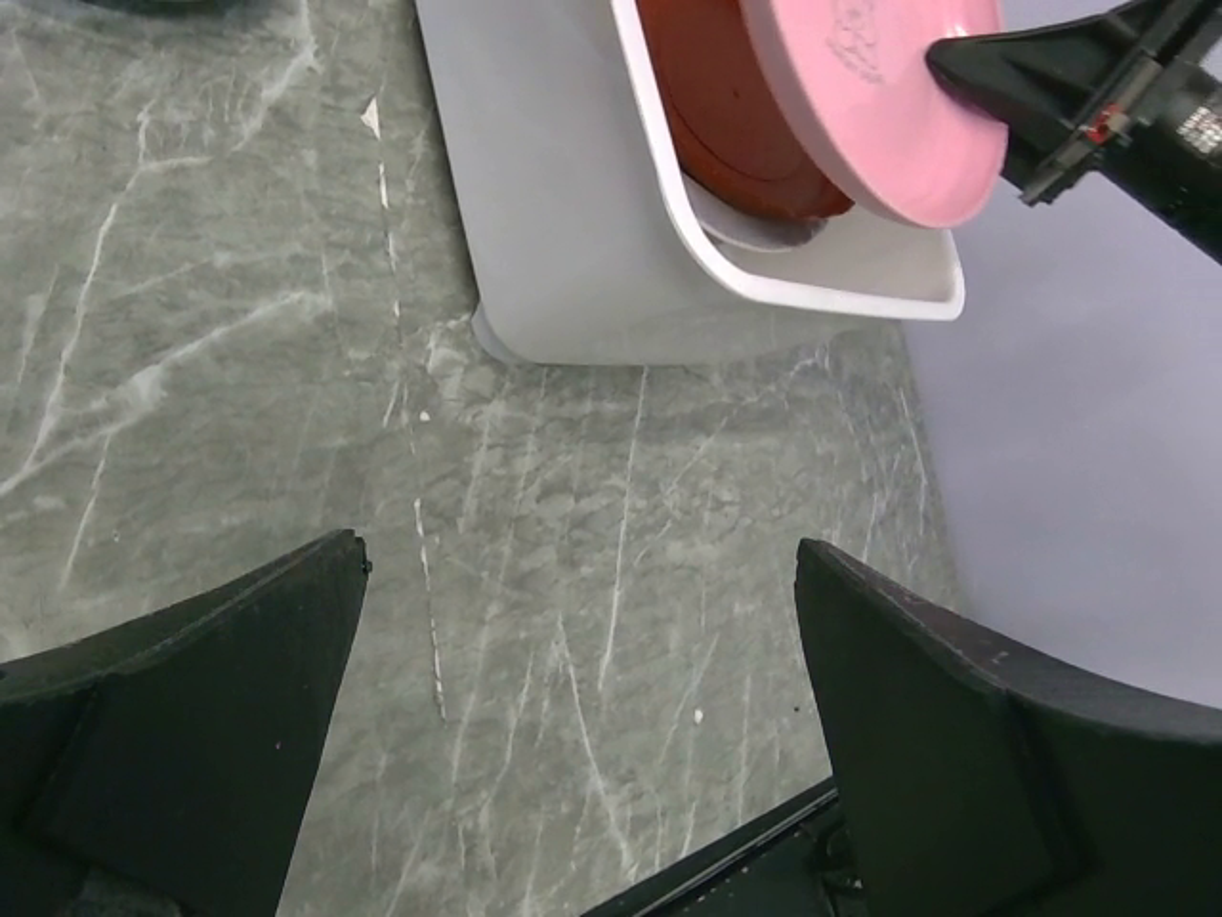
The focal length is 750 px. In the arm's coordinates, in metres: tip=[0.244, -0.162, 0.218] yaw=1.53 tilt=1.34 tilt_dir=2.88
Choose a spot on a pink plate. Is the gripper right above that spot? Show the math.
Pink plate: pixel (905, 151)
Where the gripper would land: (233, 643)
Error right in the picture: about 0.176 m
Error up in the picture: about 0.215 m
Picture right, in the arm's axes = (cos(yaw), sin(yaw)) = (cos(1.53), sin(1.53)) = (0.041, 0.999)
Picture up, in the arm's axes = (-sin(yaw), cos(yaw)) = (-0.999, 0.041)
Move = error right * picture right + error up * picture up = 0.176 * (0.041, 0.999) + 0.215 * (-0.999, 0.041) = (-0.208, 0.185) m
New position = tip + move = (0.244, -0.162) + (-0.208, 0.185) = (0.036, 0.023) m
Distance to move = sqrt((-0.208)^2 + 0.185^2) = 0.278 m
Lined up (within 0.02 m)? 0.278 >= 0.02, so no
